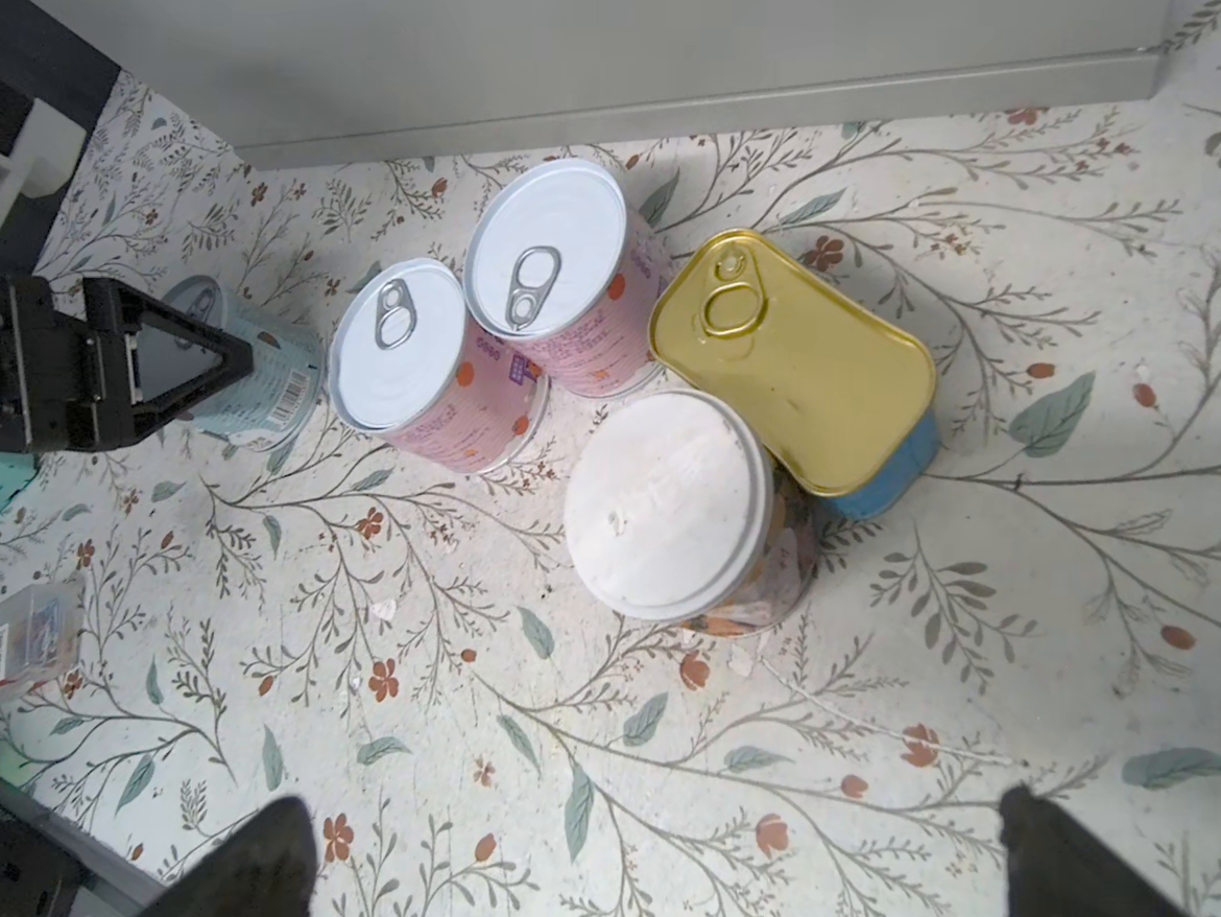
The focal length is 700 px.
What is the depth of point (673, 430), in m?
0.211
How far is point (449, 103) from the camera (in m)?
0.372
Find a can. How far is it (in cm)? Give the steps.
Location: (565, 273)
Edge pixels: (524, 352), (630, 211)
Span in pixels = √((630 − 524)² + (352 − 211)²) = 176 px
Actual span ≈ 6.4 cm
Depth = focal length × actual span / span in pixels = 700 × 6.4 / 176 = 25.5 cm
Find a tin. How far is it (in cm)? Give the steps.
Location: (432, 385)
Edge pixels: (354, 299), (500, 462)
Span in pixels = √((500 − 354)² + (462 − 299)²) = 219 px
Actual span ≈ 9.4 cm
Depth = focal length × actual span / span in pixels = 700 × 9.4 / 219 = 30.0 cm
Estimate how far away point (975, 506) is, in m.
0.240
